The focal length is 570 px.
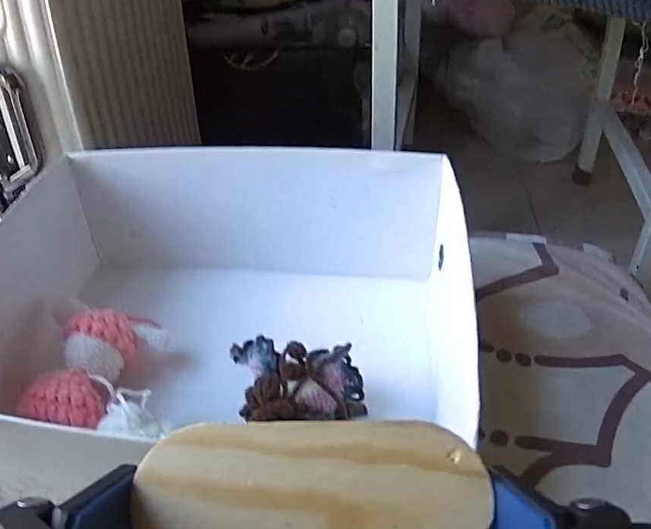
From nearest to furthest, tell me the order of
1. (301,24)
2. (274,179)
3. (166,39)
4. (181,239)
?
(274,179) → (181,239) → (166,39) → (301,24)

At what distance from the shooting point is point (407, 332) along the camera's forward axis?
0.422 m

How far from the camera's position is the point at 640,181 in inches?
25.13

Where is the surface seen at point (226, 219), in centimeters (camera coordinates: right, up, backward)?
(-8.0, 3.7, -45.5)

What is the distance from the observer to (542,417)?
0.355 m

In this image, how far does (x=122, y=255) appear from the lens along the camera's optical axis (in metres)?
0.492

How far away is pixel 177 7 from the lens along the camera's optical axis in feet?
2.355

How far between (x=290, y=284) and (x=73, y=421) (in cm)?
21.5

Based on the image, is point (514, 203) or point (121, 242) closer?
point (121, 242)

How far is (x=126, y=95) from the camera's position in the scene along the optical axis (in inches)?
23.19

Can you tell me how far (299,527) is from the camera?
0.358 ft

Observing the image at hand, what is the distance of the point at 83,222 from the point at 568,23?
100.0 centimetres

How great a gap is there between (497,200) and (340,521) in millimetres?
854

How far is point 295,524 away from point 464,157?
3.173 ft

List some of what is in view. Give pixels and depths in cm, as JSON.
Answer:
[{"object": "white box", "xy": [278, 216], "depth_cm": 44.7}, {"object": "pink crocheted doll", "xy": [90, 368], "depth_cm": 34.9}, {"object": "dark yarn flower", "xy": [301, 384], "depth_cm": 31.7}]

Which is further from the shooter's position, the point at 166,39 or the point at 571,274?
the point at 166,39

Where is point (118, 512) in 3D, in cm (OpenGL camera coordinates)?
(-4.4, -5.2, -10.6)

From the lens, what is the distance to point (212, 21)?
81.9cm
